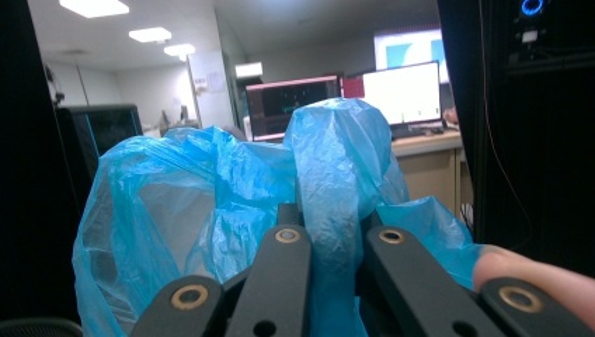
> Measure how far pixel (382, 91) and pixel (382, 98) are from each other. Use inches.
1.7 inches
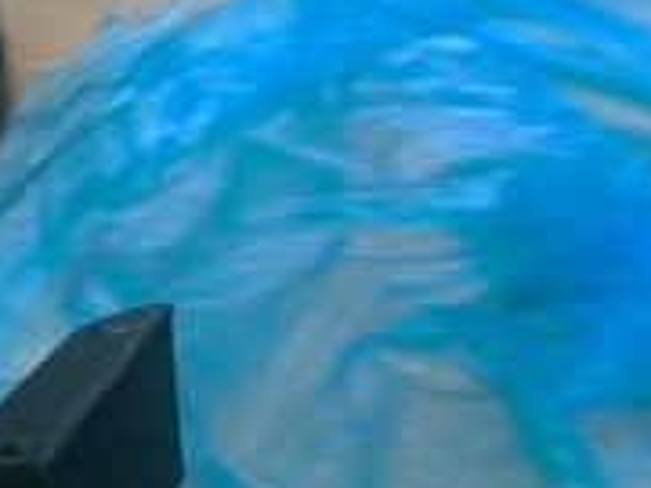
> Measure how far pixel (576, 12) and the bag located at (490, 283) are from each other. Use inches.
7.2 inches
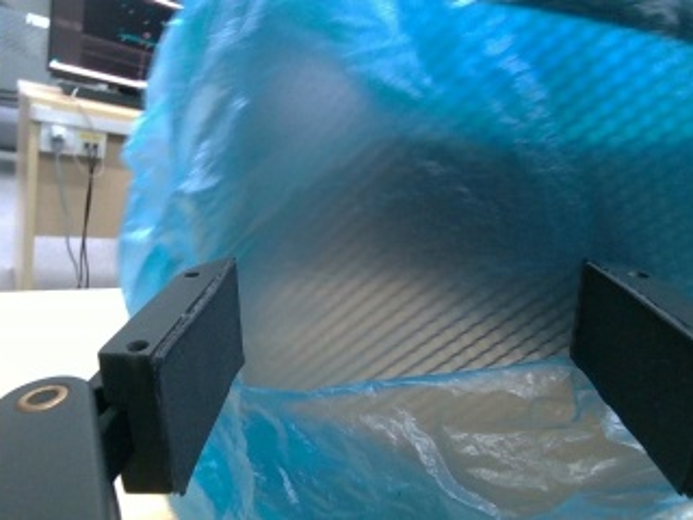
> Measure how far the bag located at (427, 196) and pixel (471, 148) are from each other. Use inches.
0.5 inches
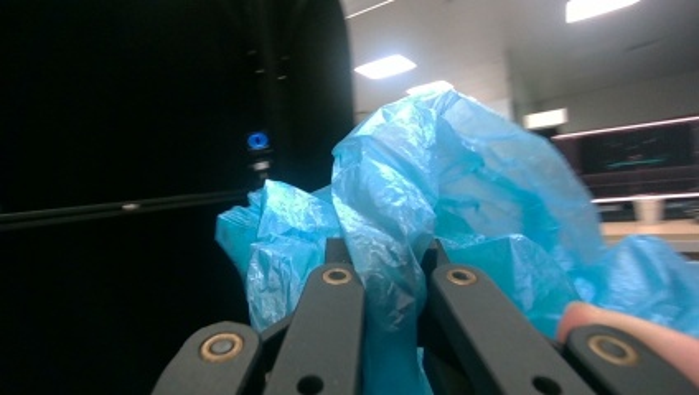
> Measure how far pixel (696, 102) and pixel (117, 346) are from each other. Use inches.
215.3 inches
